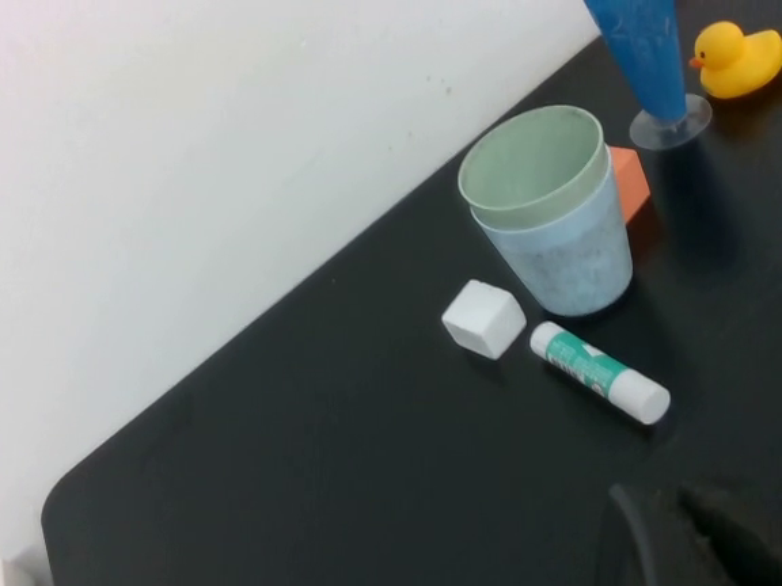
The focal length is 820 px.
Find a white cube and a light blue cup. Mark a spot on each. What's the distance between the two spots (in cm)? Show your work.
White cube: at (485, 319), depth ≈ 49.5 cm
Light blue cup: at (569, 258), depth ≈ 45.2 cm
Difference in the image plane ≈ 5.1 cm
Depth difference = 49.5 - 45.2 = 4.3 cm
Total distance = sqrt(difference in the image plane^2 + depth difference^2) = sqrt(5.1^2 + 4.3^2) = 6.7 cm
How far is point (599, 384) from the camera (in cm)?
43.9
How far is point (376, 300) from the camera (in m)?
0.602
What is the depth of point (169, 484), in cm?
58.2
